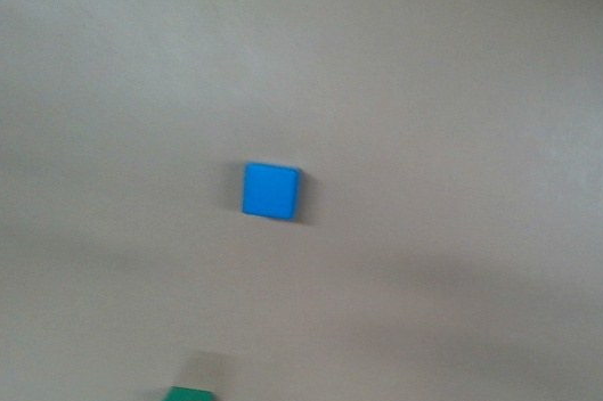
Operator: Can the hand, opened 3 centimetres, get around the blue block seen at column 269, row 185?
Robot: Nope.
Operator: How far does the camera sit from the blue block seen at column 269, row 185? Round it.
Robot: 44 centimetres.
